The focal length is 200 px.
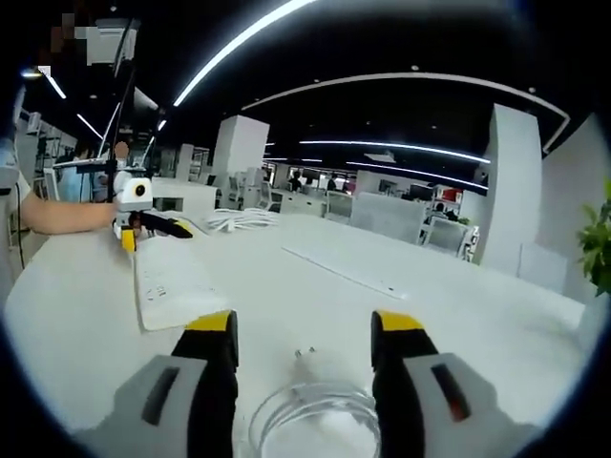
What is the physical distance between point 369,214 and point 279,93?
3.394 meters

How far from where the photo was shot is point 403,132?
3.728 metres

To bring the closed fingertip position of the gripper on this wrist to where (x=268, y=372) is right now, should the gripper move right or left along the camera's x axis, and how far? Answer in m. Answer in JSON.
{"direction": "left", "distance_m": 0.042}

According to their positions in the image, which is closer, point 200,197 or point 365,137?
point 200,197

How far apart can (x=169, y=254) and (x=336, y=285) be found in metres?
0.276

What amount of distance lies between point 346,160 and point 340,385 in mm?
5291

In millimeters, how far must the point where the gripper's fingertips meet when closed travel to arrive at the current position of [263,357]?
85

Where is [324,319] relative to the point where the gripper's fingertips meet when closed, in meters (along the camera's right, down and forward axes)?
(0.012, 0.058, 0.102)

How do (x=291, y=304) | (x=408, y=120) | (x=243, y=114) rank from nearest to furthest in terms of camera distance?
(x=291, y=304) → (x=408, y=120) → (x=243, y=114)

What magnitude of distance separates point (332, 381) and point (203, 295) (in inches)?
5.79

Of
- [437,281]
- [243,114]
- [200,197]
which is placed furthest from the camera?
[243,114]

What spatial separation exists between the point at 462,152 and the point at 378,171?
2350 millimetres

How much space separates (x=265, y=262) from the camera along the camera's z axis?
375mm

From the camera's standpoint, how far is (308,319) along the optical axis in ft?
0.742

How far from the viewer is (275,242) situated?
0.511 m

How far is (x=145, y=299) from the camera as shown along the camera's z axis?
0.462ft

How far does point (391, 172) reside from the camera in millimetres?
4925

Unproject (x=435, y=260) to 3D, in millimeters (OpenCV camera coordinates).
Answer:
(451, 116, 583)

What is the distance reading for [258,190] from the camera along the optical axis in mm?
3831

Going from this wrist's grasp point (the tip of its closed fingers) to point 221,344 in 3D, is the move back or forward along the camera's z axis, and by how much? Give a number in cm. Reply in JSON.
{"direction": "back", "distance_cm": 5.4}

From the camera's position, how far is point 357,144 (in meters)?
4.656

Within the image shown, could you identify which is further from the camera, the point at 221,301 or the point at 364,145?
the point at 364,145

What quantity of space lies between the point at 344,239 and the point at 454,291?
399 millimetres

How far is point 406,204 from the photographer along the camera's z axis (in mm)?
1070

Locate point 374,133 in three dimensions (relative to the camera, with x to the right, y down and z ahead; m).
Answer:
(1.674, -2.262, 4.264)

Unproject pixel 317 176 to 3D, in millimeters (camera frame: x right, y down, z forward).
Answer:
(314, -1289, 4960)

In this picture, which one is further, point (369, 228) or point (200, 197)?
point (200, 197)
